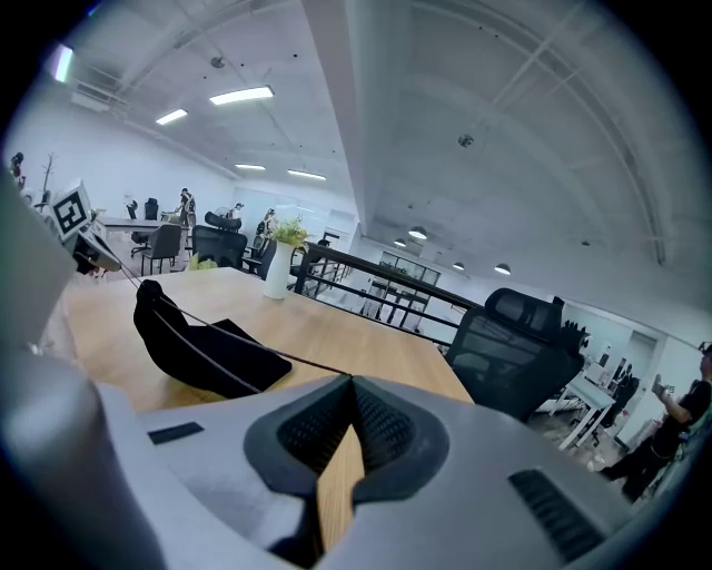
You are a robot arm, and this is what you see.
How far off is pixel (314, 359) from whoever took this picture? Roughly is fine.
about 0.4m
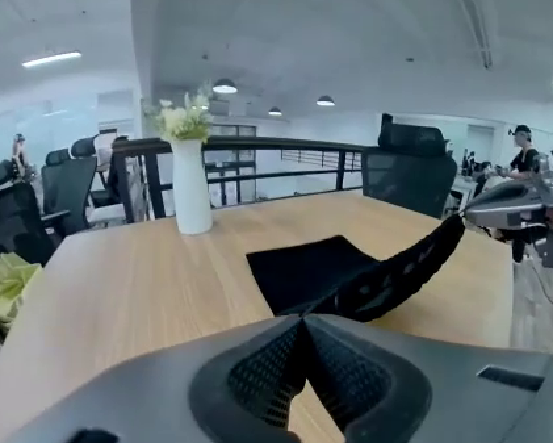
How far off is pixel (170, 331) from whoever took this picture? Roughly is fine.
about 0.2m
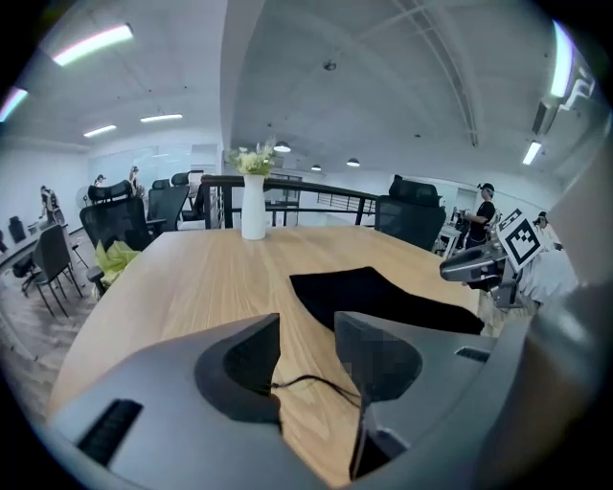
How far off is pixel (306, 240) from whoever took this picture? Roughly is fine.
about 0.6m
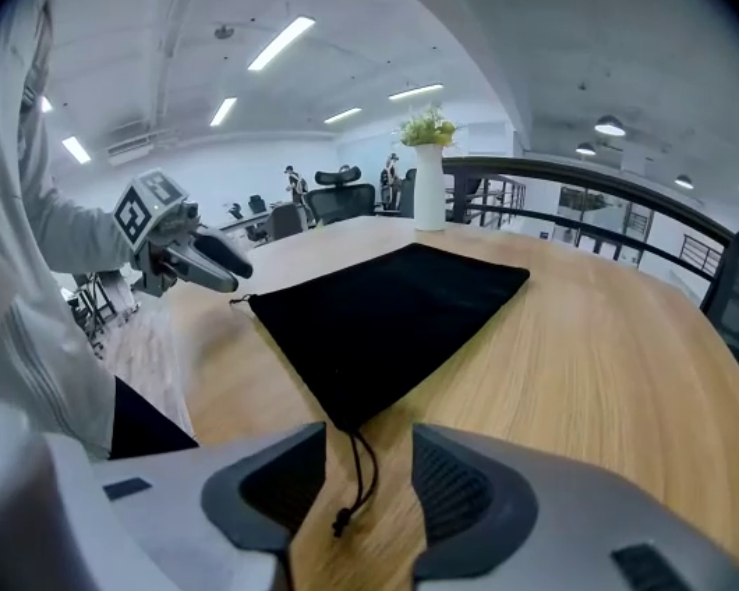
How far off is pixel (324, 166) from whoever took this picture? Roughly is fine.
about 5.8m
